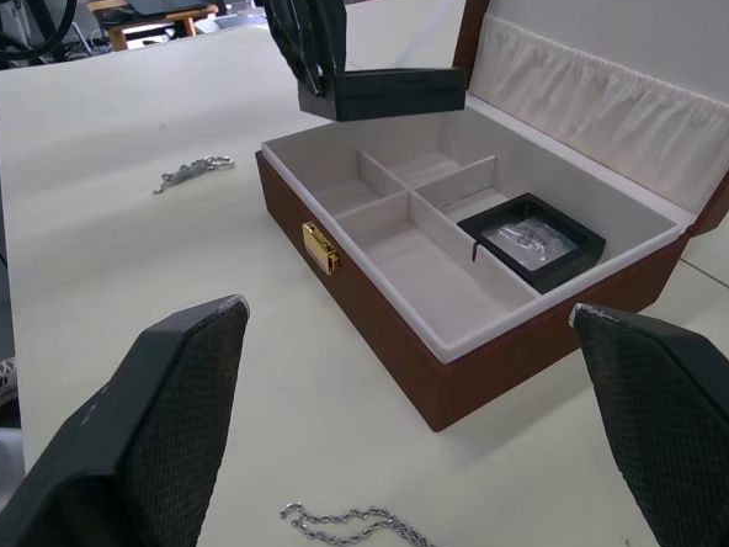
How far is the white dividers @ (x=405, y=202) located from the spot at pixel (x=473, y=229)? I need it in m. It may not be in the frame, in which case answer "not visible". -> 0.052 m
